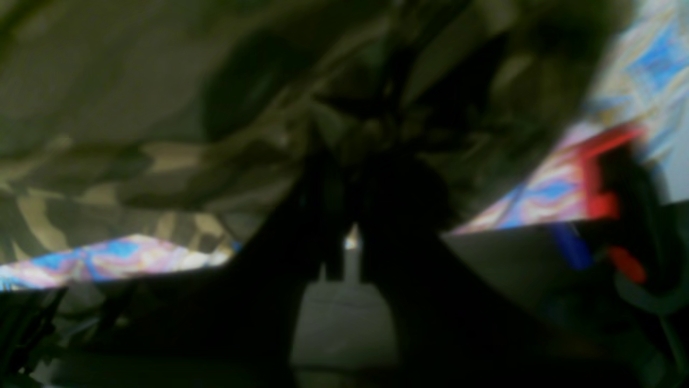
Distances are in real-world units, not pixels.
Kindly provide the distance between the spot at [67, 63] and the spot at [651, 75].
24.7 cm

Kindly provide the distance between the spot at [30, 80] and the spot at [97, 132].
2.7 cm

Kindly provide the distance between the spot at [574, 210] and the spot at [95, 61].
23.1 cm

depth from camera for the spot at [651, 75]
13.5 cm

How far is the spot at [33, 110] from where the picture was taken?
11.5 cm

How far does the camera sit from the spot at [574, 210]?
15.9 cm

